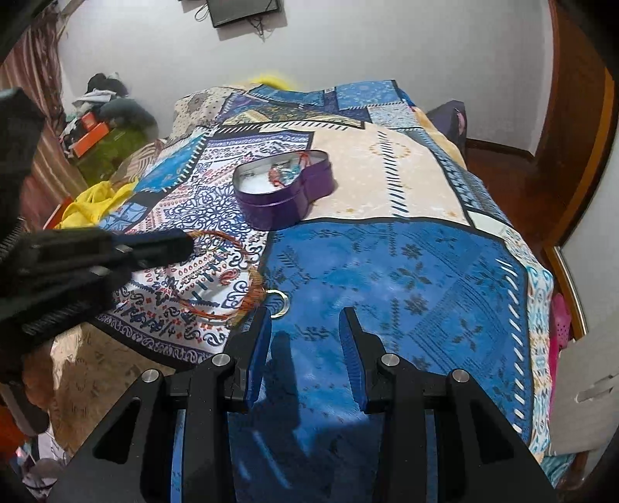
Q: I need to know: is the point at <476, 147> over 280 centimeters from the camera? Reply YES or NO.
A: NO
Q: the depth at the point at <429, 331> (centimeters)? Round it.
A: about 11 centimeters
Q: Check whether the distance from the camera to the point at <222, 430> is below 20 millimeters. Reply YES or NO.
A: NO
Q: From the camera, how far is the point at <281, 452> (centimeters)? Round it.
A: about 9 centimeters
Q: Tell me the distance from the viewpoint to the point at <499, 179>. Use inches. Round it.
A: about 43 inches
